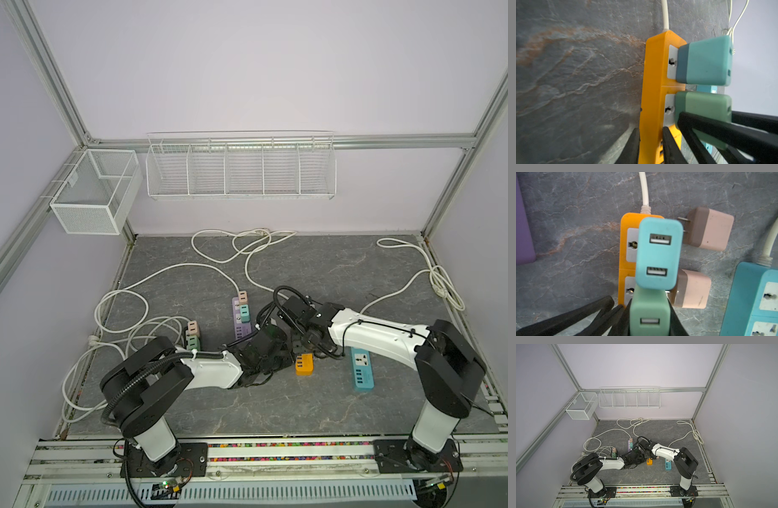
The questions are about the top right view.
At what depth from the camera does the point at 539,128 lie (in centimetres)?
6.1

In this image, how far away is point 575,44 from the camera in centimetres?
7.1

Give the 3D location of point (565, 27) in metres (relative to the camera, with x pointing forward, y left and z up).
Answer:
(0.067, 0.061, 0.036)

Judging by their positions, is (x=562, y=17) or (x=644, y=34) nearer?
(x=562, y=17)

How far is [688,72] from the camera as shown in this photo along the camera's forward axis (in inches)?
3.76

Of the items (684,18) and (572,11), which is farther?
(684,18)

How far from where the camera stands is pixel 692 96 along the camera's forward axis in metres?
0.09

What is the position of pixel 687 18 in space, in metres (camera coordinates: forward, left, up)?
(0.180, -0.075, 0.114)

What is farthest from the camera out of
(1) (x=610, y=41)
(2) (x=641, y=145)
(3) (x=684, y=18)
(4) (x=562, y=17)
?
(3) (x=684, y=18)

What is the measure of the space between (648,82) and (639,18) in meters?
0.07

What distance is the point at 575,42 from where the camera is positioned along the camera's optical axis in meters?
0.07

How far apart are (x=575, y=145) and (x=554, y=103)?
3.5 centimetres

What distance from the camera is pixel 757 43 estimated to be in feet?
1.41

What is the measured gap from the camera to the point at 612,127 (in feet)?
0.30

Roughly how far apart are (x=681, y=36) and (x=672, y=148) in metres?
0.17

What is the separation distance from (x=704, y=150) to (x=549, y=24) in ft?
0.47

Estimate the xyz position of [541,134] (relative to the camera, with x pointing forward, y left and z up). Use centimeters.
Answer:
(6.1, 7.2, -3.4)

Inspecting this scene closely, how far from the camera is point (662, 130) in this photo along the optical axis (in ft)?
0.31

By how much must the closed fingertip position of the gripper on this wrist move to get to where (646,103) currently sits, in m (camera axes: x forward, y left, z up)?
(0.013, 0.002, 0.026)

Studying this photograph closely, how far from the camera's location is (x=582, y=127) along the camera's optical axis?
0.08m

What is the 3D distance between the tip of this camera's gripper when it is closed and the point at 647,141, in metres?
0.01

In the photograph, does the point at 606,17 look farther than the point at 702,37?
No

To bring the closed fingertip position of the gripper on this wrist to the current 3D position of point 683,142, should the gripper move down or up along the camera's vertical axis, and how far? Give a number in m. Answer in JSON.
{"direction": "down", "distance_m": 0.070}

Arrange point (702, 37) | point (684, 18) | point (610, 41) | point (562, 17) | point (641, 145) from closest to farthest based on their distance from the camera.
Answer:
point (562, 17)
point (610, 41)
point (641, 145)
point (684, 18)
point (702, 37)

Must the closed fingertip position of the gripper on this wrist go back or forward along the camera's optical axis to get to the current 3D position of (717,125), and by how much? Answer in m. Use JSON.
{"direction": "back", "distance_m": 0.029}

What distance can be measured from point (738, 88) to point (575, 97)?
64.0 centimetres

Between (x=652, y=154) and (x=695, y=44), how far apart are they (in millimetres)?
114
